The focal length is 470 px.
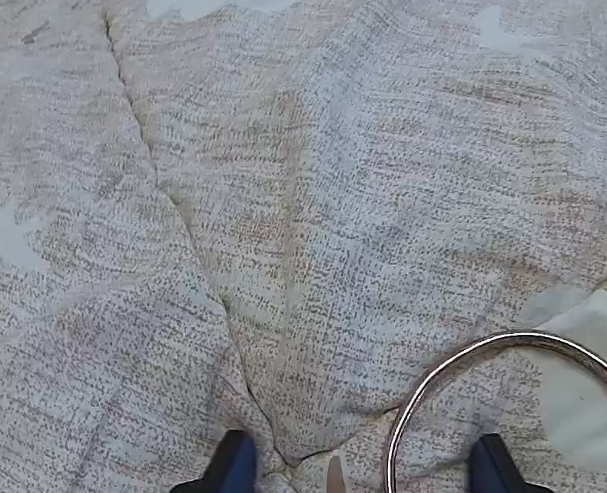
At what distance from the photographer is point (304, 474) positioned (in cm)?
9.0

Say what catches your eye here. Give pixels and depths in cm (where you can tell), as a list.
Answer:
- bed quilt [353,145]: 13.8 cm
- silver bangle [521,458]

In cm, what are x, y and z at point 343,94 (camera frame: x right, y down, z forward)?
(1.2, -5.1, 15.2)

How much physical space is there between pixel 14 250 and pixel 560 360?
158 mm

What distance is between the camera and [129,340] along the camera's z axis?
10.9 centimetres

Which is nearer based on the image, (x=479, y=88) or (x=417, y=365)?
(x=417, y=365)

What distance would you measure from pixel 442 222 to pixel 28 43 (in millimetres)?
258

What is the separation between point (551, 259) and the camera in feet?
0.363

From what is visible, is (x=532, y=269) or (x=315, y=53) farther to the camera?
(x=315, y=53)

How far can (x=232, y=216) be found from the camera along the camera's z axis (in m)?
0.129

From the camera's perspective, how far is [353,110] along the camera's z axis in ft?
0.482

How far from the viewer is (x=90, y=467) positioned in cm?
9.1

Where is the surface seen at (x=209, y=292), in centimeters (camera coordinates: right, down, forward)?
(-2.4, 1.1, 11.7)

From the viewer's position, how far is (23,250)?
0.130 metres

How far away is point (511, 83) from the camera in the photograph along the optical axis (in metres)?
0.150

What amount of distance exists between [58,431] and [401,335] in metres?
0.086

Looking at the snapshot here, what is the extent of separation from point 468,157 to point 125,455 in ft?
0.395

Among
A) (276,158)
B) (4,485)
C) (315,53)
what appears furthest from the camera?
(315,53)
